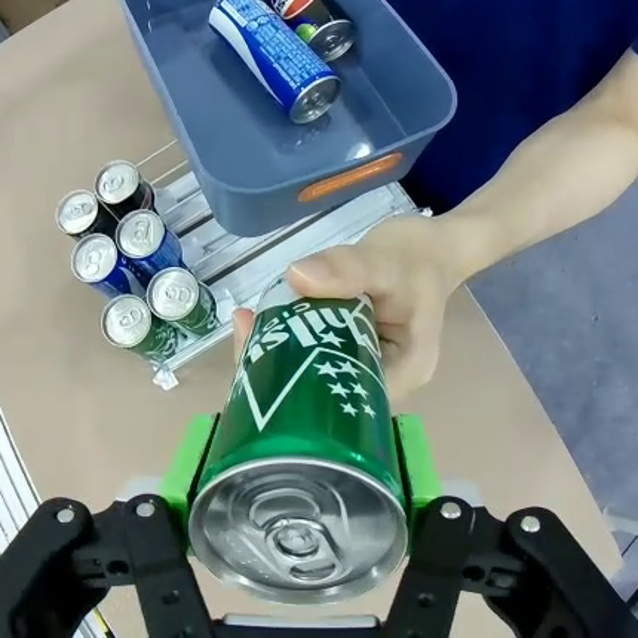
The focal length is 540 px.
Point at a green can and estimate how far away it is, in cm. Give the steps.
Position in the image: (310, 401)
Endpoints: (215, 429), (397, 463)
Span in the image = sqrt((397 - 215)^2 + (463 - 429)^2) = 185 px
Physical span: about 4.2 cm
Distance = focal length * physical span / span in the image = 540 * 4.2 / 185 = 12.3 cm
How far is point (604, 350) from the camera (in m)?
1.466
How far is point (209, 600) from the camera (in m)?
0.558
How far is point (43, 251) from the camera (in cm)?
67.8
